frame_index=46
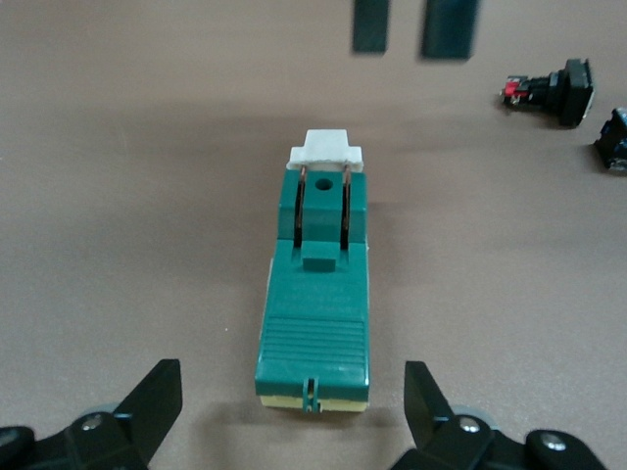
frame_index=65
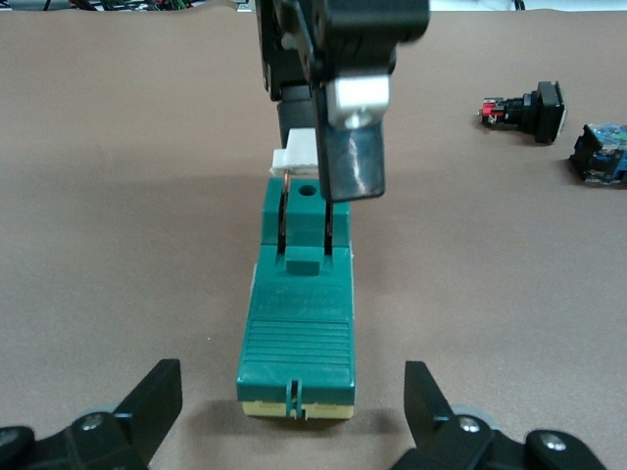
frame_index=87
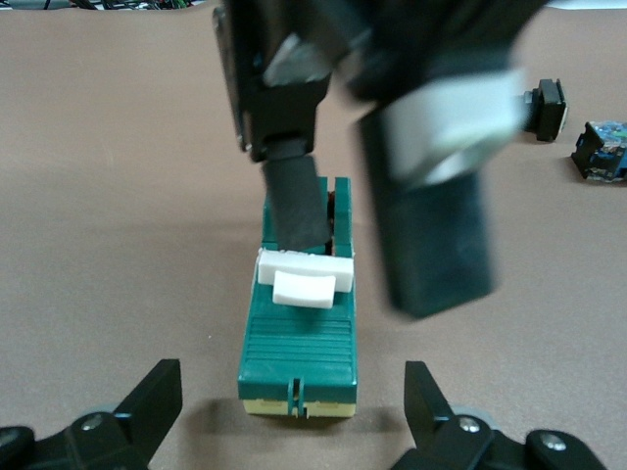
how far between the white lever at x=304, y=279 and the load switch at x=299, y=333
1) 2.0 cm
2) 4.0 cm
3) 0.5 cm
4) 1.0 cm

1

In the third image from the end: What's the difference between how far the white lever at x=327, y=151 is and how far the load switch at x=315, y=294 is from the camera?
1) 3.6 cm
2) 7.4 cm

1

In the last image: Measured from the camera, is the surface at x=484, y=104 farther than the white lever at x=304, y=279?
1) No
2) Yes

1

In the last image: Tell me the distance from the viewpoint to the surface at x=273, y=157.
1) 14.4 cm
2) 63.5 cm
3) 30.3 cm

1

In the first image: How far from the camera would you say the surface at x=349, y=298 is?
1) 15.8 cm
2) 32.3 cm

1

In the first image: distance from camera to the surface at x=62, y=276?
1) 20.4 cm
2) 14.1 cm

1

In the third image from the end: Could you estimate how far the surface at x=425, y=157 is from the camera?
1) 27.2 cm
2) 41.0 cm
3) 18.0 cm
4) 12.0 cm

1

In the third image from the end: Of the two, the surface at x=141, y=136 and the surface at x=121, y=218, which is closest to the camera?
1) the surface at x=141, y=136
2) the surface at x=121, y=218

2

